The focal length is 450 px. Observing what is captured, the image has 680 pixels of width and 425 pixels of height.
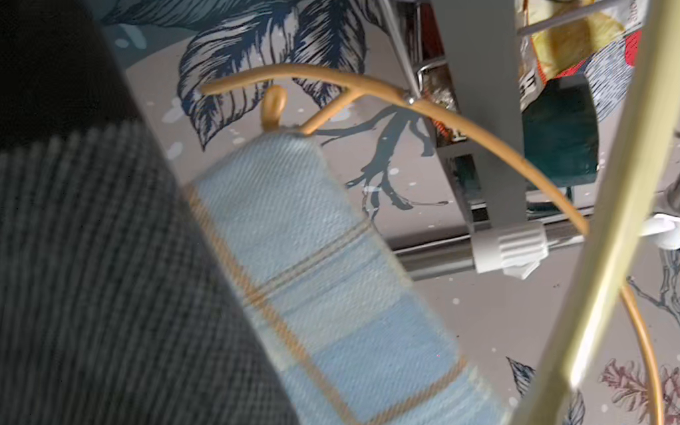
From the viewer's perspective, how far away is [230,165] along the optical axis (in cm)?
26.0

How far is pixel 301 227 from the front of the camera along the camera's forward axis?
10.36 inches

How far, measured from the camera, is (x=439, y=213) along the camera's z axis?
0.841 meters

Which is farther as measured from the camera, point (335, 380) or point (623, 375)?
point (623, 375)

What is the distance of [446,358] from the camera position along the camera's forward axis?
269 mm

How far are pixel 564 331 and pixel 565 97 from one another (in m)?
0.293

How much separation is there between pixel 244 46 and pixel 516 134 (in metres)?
0.311

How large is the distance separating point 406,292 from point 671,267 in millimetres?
716

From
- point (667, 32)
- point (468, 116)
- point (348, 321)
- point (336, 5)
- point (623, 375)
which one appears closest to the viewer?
point (667, 32)

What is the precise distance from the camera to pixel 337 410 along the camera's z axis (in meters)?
0.289

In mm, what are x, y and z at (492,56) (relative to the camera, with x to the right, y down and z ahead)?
(75, -71, 214)

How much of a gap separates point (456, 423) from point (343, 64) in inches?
14.56

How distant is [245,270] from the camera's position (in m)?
0.271

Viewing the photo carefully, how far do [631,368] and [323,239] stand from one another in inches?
28.14

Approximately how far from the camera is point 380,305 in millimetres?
275

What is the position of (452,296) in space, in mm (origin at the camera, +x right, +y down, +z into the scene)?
(230, 160, 875)

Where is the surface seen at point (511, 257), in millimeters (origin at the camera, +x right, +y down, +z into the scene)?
(124, 30, 304)

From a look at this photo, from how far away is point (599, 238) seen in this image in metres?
0.068

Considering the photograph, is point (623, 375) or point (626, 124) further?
point (623, 375)

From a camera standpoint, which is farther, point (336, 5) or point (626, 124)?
point (336, 5)

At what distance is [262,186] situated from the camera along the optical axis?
0.845 feet

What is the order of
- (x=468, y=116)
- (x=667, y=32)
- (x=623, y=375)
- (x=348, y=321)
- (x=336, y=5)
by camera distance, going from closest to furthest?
(x=667, y=32) → (x=468, y=116) → (x=348, y=321) → (x=336, y=5) → (x=623, y=375)

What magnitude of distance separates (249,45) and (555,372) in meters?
0.467
